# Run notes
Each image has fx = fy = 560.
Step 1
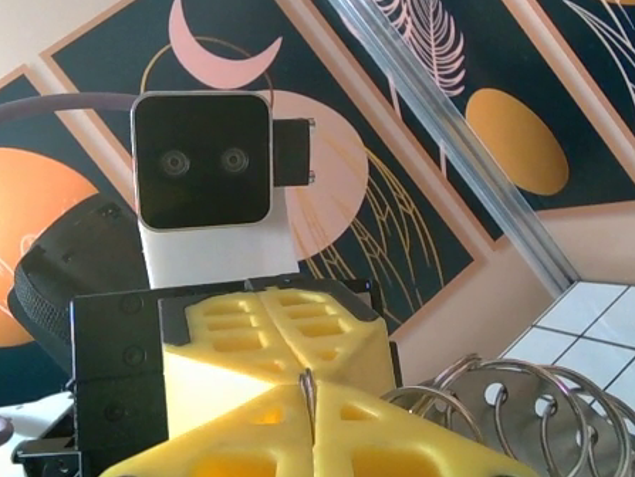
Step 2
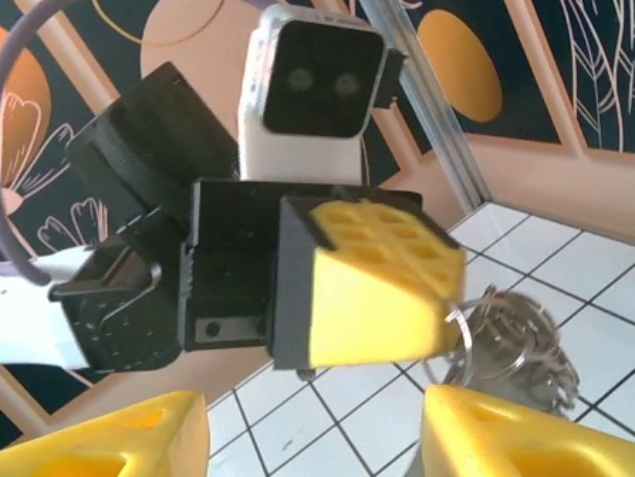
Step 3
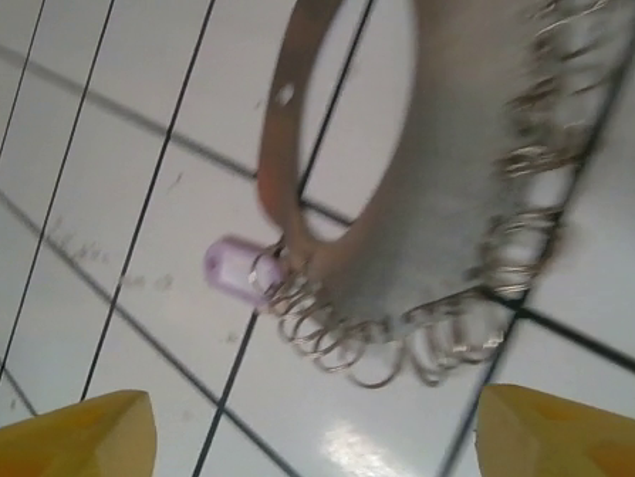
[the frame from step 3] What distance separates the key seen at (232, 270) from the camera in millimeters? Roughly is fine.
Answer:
256
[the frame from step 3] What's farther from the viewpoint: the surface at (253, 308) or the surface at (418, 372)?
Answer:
surface at (253, 308)
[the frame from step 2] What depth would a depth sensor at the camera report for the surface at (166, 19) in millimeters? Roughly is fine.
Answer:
746
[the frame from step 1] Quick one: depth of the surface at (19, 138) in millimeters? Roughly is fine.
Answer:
726
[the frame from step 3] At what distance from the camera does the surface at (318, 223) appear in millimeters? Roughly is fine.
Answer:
228
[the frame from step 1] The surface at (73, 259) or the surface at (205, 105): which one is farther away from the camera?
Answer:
surface at (73, 259)
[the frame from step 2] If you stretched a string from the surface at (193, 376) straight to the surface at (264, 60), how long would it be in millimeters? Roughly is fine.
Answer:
761
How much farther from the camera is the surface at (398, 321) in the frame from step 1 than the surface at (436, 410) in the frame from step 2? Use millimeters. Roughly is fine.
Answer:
762
